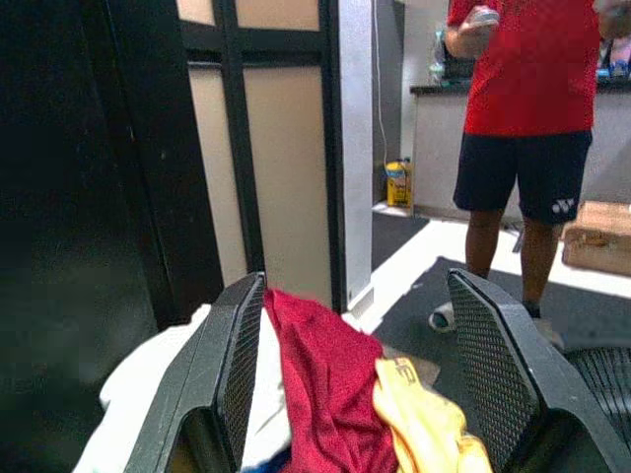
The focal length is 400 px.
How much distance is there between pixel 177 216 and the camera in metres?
0.532

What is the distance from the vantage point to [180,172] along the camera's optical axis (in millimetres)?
523

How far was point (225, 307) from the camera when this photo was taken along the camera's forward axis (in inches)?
3.54

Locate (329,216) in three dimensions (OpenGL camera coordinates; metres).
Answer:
(0.045, 0.053, -1.265)

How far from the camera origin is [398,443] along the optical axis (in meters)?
0.341

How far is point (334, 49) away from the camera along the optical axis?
43.96 inches

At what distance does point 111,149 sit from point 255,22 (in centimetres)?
65.3

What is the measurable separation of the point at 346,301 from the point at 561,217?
2.342 ft

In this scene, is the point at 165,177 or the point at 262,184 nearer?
the point at 165,177

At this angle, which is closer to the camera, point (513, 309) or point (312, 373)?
point (513, 309)

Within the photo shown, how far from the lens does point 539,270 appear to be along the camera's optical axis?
4.222 feet

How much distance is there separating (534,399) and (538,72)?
120.8 cm

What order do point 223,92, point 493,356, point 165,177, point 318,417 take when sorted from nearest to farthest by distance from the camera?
1. point 493,356
2. point 318,417
3. point 165,177
4. point 223,92

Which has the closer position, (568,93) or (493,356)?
(493,356)

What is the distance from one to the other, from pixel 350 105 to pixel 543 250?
0.760m

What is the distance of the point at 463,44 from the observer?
1.085 m

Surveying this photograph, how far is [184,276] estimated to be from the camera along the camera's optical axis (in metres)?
0.558

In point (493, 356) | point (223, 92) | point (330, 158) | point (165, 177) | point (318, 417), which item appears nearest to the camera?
point (493, 356)

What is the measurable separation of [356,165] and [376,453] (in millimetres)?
1053

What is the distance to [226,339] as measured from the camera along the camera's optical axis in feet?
0.262

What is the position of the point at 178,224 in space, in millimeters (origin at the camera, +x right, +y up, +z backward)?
(-183, 12, -534)

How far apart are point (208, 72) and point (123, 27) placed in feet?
1.568

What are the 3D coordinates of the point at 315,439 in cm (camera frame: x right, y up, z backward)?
(0.0, -16.8, -32.3)
